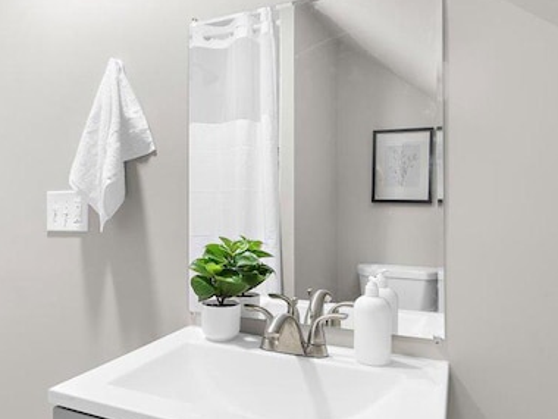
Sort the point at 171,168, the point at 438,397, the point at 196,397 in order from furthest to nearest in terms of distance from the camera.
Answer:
the point at 171,168
the point at 196,397
the point at 438,397

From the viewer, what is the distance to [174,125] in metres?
1.41

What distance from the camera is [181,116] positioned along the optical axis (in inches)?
55.4

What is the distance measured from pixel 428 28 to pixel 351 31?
17 centimetres

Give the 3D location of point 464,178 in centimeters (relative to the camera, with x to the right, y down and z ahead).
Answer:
(40, -7, 113)

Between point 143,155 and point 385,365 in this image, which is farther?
point 143,155

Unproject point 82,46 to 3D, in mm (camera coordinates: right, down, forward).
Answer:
(-634, -525, 1527)

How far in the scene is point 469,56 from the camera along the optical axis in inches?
44.4

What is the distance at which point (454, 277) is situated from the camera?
3.75ft

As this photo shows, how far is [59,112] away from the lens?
1564 mm

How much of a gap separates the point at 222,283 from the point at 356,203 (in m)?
0.38

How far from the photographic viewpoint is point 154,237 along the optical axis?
1439 mm

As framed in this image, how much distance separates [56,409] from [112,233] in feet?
2.20

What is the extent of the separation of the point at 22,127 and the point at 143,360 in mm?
1013

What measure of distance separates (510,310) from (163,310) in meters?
0.89

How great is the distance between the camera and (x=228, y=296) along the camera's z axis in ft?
4.14

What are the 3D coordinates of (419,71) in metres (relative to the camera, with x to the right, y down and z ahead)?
(0.31, -0.31, 1.16)

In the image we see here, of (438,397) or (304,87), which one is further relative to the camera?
(304,87)

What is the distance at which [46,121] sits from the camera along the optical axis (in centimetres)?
159

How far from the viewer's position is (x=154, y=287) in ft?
4.72

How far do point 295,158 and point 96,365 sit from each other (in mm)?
913

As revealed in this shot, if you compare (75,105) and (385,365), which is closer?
(385,365)

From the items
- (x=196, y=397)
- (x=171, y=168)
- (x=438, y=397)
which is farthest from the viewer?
(x=171, y=168)
